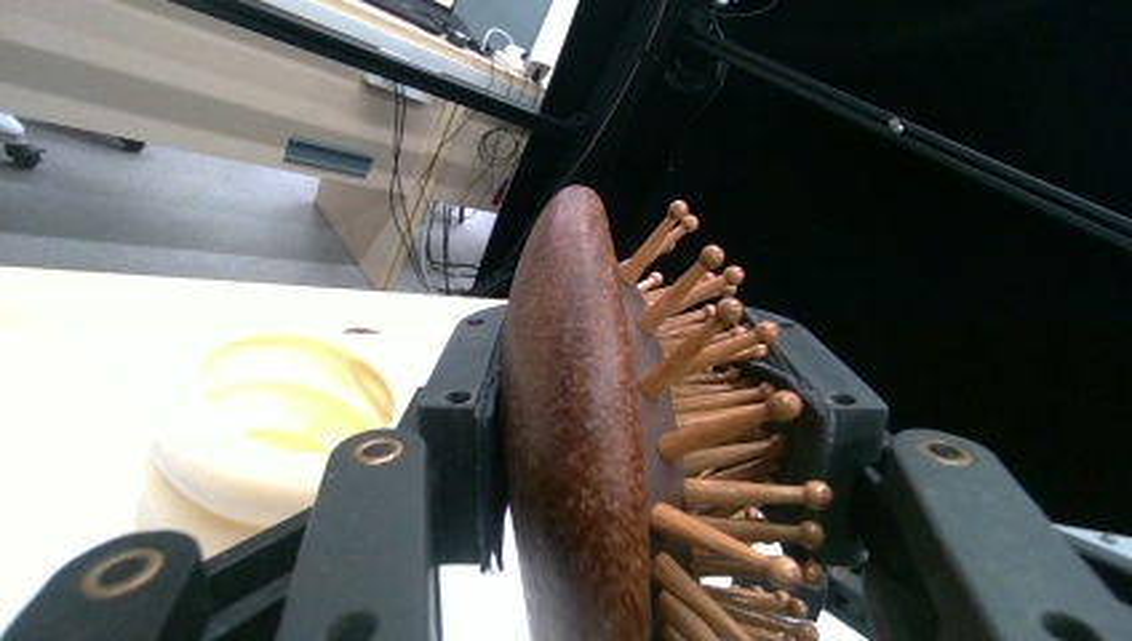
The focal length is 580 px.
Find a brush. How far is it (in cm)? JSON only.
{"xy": [647, 356], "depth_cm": 10.1}
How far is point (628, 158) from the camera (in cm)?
151.9
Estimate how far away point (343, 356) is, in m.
0.27
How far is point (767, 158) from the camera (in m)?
1.34
